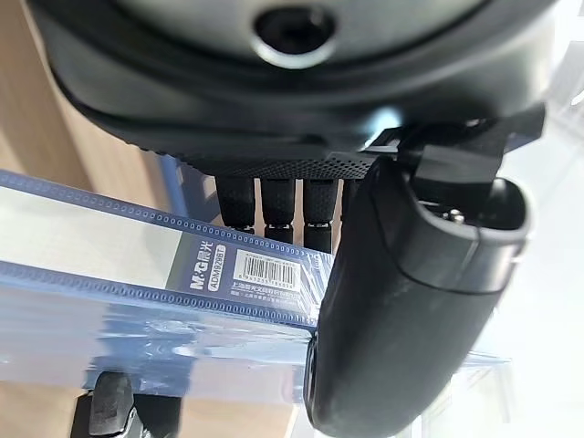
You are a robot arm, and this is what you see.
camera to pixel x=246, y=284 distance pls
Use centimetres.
roughly 9.9 centimetres
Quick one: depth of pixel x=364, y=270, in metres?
roughly 0.068 metres
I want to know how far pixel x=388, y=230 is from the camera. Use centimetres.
roughly 6.1 centimetres
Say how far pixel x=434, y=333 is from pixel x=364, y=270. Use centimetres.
roughly 2.2 centimetres
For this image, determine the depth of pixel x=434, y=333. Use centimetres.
roughly 6.6 centimetres
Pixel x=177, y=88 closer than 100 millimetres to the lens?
yes
